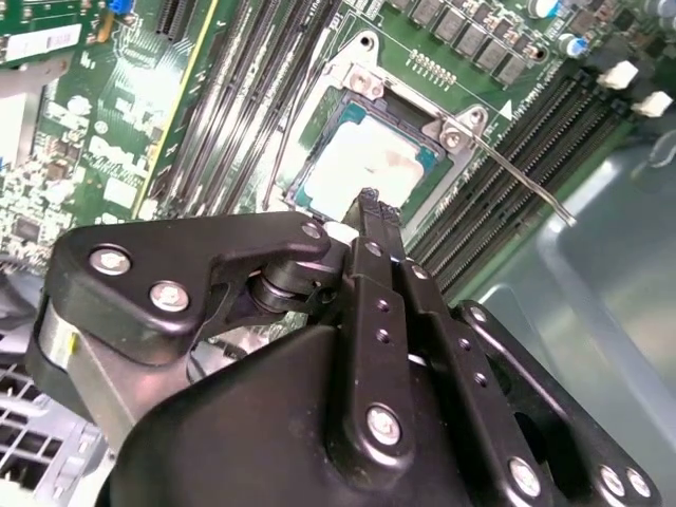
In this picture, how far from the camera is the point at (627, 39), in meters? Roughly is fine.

0.16 m.

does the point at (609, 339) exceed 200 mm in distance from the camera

Nope.

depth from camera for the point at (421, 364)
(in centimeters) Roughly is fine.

9 cm.

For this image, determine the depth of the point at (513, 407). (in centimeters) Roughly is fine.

10 cm.

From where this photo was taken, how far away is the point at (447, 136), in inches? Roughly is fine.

7 in.

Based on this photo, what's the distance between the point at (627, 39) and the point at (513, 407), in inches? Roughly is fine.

6 in.

